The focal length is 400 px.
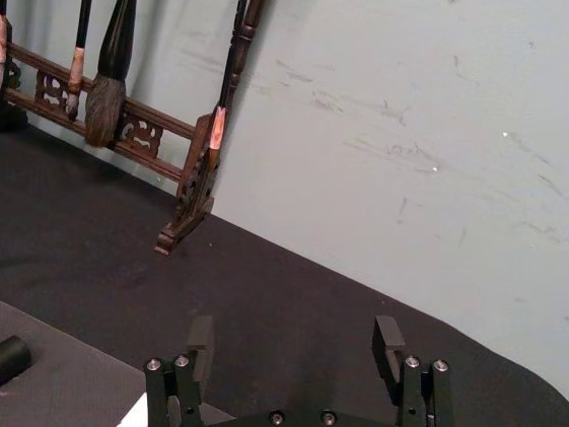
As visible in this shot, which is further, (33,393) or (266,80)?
(266,80)

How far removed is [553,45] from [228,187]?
0.31 metres

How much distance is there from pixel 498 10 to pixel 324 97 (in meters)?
0.15

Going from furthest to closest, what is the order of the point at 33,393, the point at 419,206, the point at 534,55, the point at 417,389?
the point at 419,206 > the point at 534,55 > the point at 33,393 > the point at 417,389

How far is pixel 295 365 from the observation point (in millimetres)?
308

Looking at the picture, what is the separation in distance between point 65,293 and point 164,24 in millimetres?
267

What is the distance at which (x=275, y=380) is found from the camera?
11.39 inches

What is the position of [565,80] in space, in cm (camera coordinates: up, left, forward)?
(10.5, -22.2, 31.5)

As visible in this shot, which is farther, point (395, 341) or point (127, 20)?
point (127, 20)

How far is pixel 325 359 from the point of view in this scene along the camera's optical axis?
32.3 cm

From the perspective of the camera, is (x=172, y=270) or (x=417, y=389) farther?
(x=172, y=270)

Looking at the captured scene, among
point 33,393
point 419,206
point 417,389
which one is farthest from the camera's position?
point 419,206

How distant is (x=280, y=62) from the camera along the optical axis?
0.37 meters

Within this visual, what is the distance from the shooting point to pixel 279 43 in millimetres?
361

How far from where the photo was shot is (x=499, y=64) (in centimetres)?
32.2

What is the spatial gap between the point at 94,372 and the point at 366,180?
0.28 m

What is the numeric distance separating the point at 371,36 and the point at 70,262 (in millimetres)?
312

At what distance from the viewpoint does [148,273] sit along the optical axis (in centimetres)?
33.5

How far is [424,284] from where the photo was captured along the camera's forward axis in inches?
16.32

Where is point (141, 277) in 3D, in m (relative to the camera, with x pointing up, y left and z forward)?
(-0.053, 0.118, 0.328)

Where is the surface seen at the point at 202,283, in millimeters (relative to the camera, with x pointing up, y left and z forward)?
(-61, 71, 348)

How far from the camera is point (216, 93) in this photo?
0.40 m

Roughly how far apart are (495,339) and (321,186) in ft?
0.78
